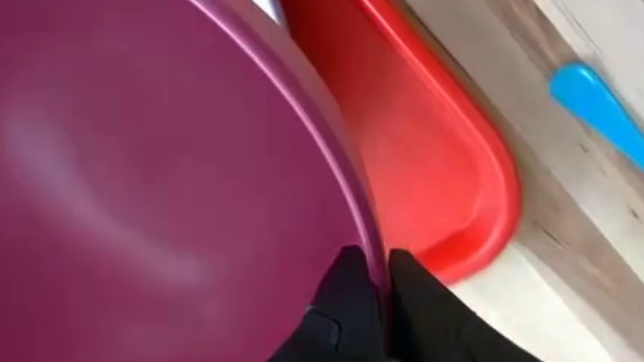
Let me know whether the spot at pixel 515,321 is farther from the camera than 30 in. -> nope
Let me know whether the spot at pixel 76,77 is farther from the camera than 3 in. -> yep
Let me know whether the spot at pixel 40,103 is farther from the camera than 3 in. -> yep
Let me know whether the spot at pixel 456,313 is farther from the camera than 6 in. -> nope
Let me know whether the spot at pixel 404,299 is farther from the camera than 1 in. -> yep
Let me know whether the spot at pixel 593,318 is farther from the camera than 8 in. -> yep
